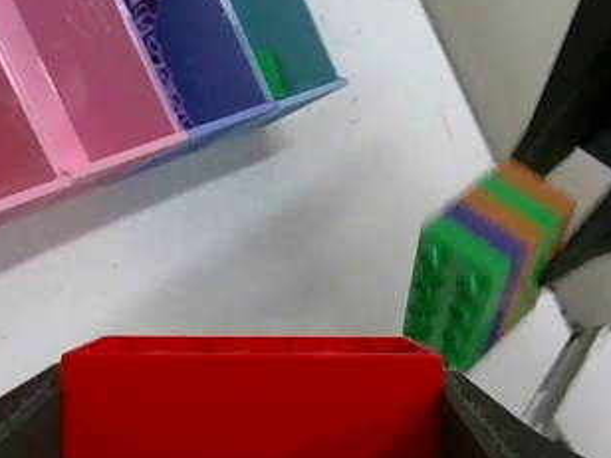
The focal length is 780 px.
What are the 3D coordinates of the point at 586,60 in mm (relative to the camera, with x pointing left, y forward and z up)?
(-104, 299, 62)

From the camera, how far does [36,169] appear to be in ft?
1.084

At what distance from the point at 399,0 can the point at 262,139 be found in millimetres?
272

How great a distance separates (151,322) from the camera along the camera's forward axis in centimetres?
42.6

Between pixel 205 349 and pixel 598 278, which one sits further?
pixel 598 278

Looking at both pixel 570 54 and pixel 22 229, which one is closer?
pixel 570 54

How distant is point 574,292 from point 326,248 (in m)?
0.453

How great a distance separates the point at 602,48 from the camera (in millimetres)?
296

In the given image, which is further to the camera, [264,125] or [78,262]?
[264,125]

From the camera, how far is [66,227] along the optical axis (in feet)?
1.324

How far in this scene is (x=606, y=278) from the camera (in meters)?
0.868

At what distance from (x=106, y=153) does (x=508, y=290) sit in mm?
233

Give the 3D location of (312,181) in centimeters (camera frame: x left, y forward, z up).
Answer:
(-0.5, 56.5, 3.3)

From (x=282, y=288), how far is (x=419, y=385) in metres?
0.384

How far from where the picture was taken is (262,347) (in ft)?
0.445

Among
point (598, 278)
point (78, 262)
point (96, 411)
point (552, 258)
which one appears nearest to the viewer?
point (96, 411)

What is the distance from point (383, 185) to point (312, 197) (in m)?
0.093

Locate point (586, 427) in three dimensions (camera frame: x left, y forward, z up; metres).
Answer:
(-0.278, 0.765, -0.197)

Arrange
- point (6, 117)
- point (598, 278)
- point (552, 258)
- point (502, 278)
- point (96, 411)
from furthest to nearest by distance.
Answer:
point (598, 278) > point (6, 117) > point (552, 258) > point (502, 278) > point (96, 411)

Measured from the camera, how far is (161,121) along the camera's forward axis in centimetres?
38.3

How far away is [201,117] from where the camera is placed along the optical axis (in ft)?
1.529

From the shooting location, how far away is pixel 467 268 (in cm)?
26.0
